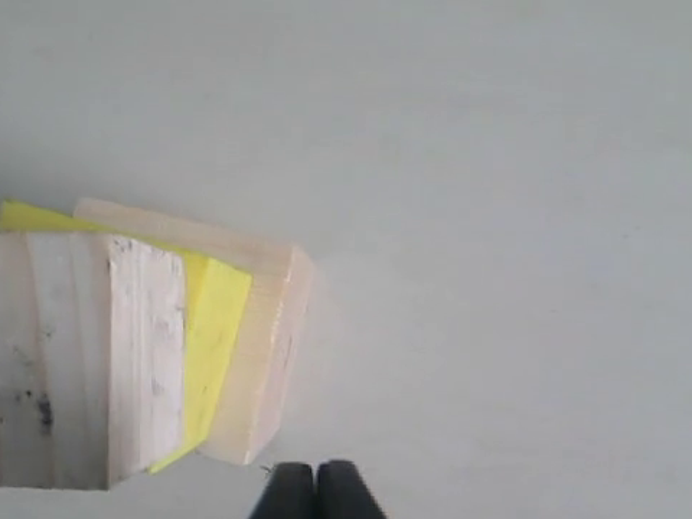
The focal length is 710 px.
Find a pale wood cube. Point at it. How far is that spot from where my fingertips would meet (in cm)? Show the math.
Where the fingertips would meet: pixel (315, 518), depth ~ 12.0 cm
Pale wood cube: pixel (28, 349), depth ~ 13.7 cm
Ahead = object depth - fingertip depth = 13.7 - 12.0 = 1.7 cm
Right of the fingertips ~ -5.5 cm
Down from the fingertips ~ -2.8 cm
Distance = sqrt(ahead**2 + right**2 + down**2) = sqrt(1.7**2 + (-5.5)**2 + (-2.8)**2) = 6.4 cm
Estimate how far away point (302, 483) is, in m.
0.106
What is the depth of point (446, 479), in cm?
31.6
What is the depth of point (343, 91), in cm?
33.0
